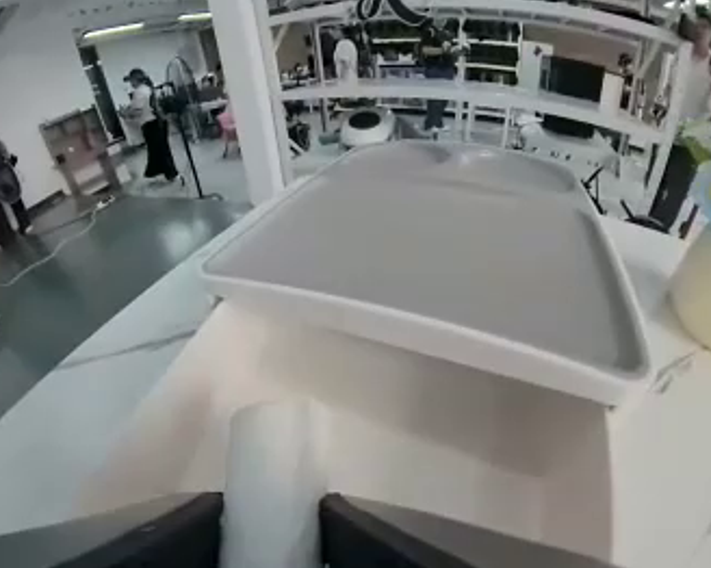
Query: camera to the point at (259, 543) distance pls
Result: 7.1 cm
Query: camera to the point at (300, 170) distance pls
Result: 206.6 cm
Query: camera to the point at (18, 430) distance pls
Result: 15.0 cm
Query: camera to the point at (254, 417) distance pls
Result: 9.1 cm
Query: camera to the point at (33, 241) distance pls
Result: 246.0 cm
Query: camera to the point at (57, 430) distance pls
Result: 15.6 cm
